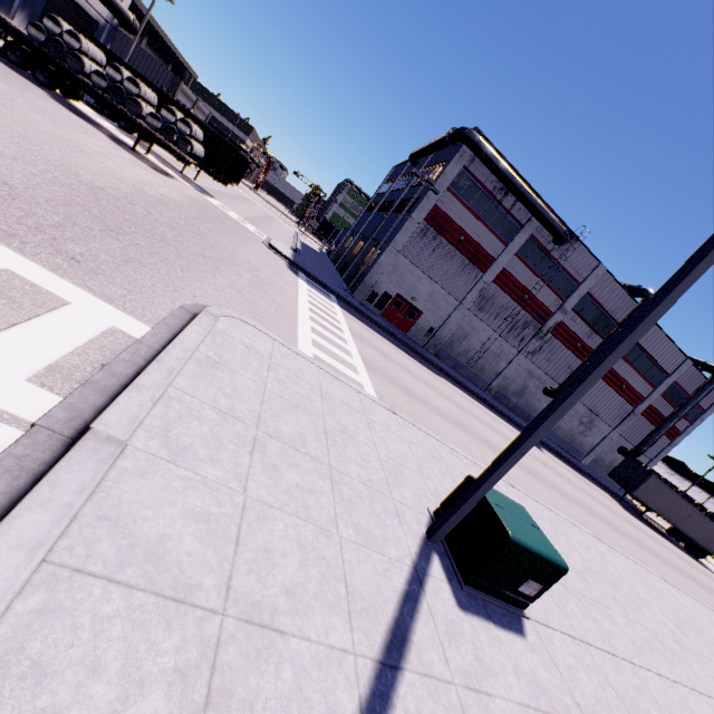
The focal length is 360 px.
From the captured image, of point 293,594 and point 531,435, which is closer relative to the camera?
point 293,594

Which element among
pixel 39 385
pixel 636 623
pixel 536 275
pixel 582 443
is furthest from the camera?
pixel 582 443

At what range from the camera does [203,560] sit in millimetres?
2934

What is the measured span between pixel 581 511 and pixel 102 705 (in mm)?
20160

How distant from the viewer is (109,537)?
2.63 meters

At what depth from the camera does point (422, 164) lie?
110 feet

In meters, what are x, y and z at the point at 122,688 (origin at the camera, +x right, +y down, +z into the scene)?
(-1.33, 1.88, 2.02)

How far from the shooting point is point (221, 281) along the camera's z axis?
10414 millimetres

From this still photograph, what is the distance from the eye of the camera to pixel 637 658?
6.77 m

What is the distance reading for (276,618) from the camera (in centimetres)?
292

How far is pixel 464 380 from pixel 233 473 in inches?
1119

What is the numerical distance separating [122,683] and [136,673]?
0.08 meters

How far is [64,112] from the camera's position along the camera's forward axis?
53.2 ft

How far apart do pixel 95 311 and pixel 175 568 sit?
4205mm

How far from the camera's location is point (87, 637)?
6.90 feet

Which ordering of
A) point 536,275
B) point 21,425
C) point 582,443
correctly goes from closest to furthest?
point 21,425 → point 536,275 → point 582,443

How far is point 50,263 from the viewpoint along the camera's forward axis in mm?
5547

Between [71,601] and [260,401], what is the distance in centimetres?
356

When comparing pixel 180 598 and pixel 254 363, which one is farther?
pixel 254 363

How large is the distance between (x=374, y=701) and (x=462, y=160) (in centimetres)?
2999

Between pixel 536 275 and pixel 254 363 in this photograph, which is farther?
pixel 536 275

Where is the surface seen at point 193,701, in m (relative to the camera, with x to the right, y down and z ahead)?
(-1.00, 2.10, 2.17)

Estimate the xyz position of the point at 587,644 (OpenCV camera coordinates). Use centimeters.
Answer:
(387, 483, 600)
